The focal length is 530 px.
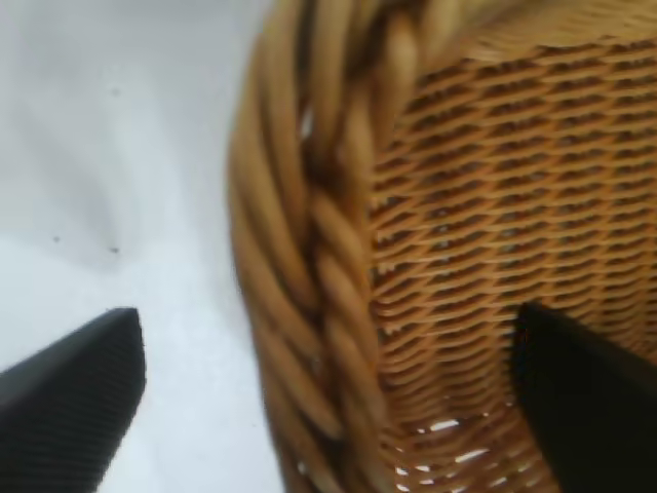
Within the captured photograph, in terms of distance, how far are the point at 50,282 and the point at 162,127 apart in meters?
0.052

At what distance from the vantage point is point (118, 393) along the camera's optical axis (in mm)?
110

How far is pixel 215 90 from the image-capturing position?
0.143 metres

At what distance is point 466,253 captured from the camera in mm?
164

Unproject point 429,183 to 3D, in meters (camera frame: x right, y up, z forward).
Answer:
(0.027, 0.014, 0.154)

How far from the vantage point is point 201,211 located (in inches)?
5.99

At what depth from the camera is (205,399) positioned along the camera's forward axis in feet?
0.567

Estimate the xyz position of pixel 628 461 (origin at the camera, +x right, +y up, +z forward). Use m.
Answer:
(0.045, -0.035, 0.082)

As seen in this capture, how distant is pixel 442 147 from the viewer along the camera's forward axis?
0.151m

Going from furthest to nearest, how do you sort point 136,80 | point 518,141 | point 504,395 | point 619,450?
point 504,395
point 518,141
point 136,80
point 619,450

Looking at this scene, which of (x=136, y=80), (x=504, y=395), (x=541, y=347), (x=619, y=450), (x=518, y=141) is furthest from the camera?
(x=504, y=395)

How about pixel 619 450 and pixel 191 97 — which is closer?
pixel 619 450

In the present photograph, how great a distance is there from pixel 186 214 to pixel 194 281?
21mm

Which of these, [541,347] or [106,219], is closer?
[541,347]

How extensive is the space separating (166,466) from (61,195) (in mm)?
96

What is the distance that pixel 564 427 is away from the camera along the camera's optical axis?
103mm

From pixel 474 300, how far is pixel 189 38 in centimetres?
11.4

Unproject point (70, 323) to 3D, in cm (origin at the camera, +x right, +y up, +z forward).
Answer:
(-7.4, -2.5, 15.0)

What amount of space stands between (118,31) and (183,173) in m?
0.038

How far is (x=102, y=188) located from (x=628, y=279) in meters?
0.174

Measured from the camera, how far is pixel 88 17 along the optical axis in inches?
5.03

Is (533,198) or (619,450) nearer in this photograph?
(619,450)

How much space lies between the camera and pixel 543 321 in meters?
0.109
